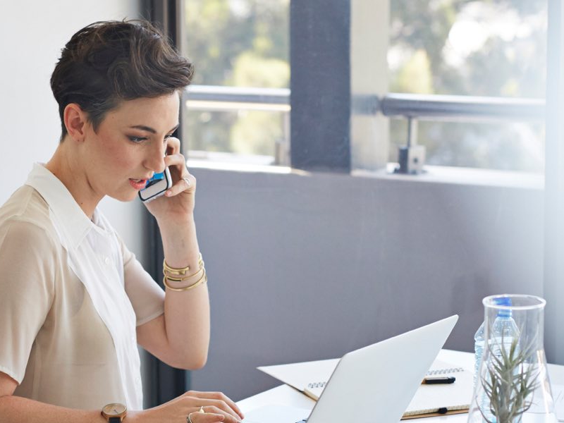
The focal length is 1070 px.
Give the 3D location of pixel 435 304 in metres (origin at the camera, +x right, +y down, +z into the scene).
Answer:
(0.39, 0.24, 2.78)

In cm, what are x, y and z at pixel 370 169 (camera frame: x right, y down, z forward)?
(24, -11, 289)

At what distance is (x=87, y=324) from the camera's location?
5.20ft

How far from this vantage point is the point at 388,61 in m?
2.91

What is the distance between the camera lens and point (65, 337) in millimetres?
1563

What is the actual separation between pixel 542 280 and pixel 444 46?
2.14 ft

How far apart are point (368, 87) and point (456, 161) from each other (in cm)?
31

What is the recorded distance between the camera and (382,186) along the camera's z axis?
2798mm

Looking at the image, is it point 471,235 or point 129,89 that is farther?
point 471,235

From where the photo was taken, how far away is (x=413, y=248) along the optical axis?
2.78 meters

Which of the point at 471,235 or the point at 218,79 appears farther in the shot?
the point at 218,79

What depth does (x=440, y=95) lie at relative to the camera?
2818mm

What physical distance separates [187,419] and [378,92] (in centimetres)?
165

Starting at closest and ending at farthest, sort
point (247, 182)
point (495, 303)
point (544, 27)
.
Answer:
1. point (495, 303)
2. point (544, 27)
3. point (247, 182)

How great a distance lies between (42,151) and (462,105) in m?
1.10

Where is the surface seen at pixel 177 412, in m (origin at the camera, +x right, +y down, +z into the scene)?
(-0.14, 0.27, 1.42)

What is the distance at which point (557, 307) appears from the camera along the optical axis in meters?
2.59

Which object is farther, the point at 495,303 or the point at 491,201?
the point at 491,201

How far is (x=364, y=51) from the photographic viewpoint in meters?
2.85

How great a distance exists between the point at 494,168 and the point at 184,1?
104 centimetres

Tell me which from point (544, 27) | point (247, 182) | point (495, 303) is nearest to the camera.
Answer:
point (495, 303)

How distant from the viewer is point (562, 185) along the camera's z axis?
2540 mm

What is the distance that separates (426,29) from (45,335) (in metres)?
1.72
